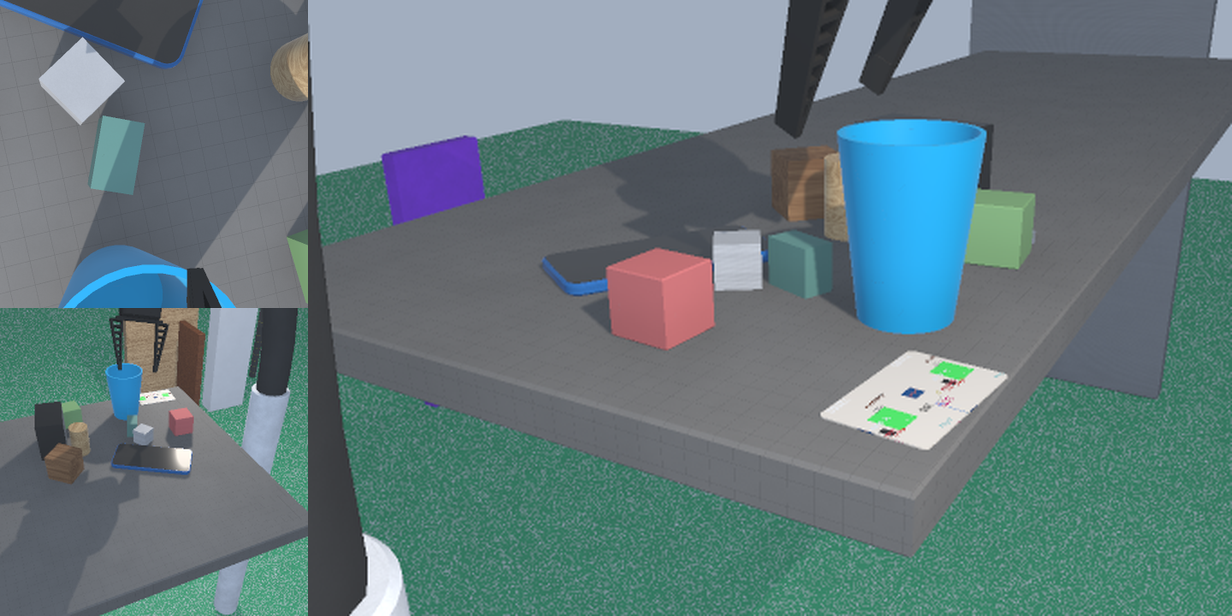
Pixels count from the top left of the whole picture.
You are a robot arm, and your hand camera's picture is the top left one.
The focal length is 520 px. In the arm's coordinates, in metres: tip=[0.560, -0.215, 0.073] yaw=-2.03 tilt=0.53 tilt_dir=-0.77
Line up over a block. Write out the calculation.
Block: pixel (116, 155)
Going straight down, the gripper lands at: (74, 232)
Gap right in the picture: about 0.021 m
Gap up in the picture: about 0.041 m
Picture right, in the arm's axes = (cos(yaw), sin(yaw)) = (cos(-2.03), sin(-2.03)) = (-0.443, -0.896)
Picture up, in the arm's axes = (-sin(yaw), cos(yaw)) = (0.896, -0.443)
Move = gap right * picture right + gap up * picture up = 0.021 * (-0.443, -0.896) + 0.041 * (0.896, -0.443) = (0.027, -0.037) m
Goal = tip + move = (0.560, -0.215) + (0.027, -0.037) = (0.587, -0.252) m
Distance to move = sqrt(0.027^2 + (-0.037)^2) = 0.046 m
Lined up to begin with (within 0.02 m)? 0.046 >= 0.02, so no
